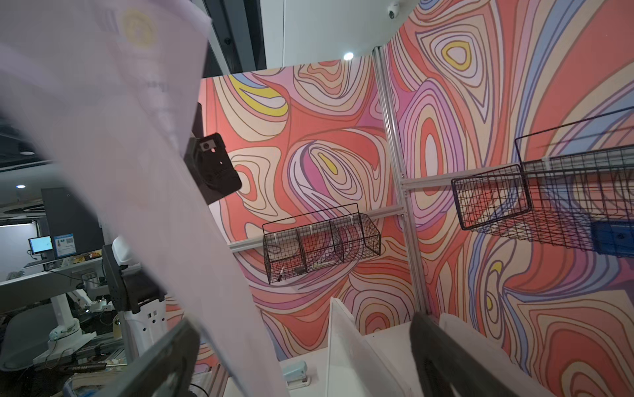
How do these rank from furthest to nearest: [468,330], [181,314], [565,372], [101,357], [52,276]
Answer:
1. [101,357]
2. [52,276]
3. [181,314]
4. [565,372]
5. [468,330]

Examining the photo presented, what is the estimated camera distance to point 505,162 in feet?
1.633

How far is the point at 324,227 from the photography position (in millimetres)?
807

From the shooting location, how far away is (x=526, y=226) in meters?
0.481

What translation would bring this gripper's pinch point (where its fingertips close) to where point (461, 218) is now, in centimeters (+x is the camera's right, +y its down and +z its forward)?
(28.1, -1.7, 30.7)

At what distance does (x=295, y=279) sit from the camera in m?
0.821

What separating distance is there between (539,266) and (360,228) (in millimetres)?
463

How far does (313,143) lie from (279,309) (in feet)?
1.924

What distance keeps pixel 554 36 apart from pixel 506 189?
0.889 ft

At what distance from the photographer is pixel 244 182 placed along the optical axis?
31.44 inches

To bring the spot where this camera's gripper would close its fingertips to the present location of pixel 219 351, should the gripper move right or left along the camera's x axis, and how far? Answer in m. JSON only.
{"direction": "left", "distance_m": 0.036}

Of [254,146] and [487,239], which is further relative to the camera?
[254,146]

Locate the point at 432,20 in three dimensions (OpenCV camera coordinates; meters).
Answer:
(0.354, -0.466, 0.622)

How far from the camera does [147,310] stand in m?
0.445

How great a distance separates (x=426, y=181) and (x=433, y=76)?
29.0 cm

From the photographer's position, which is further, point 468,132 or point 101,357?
point 101,357

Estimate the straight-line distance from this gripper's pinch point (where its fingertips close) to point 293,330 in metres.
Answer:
0.828

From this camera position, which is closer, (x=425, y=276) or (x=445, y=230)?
(x=445, y=230)

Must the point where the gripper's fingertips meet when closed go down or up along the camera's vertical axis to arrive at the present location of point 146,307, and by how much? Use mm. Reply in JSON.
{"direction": "down", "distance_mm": 153}

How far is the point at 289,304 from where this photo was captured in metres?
0.817

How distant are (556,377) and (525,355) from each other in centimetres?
5.8

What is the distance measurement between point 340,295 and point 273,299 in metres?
0.250

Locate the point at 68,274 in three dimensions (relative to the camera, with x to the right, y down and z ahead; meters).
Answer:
(-0.882, 0.264, 0.822)

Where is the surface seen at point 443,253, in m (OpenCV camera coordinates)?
(0.457, 0.171, 0.736)

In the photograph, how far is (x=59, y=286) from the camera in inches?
32.35

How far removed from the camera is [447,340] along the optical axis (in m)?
0.074

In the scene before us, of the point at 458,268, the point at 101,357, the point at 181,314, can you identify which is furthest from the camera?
the point at 101,357
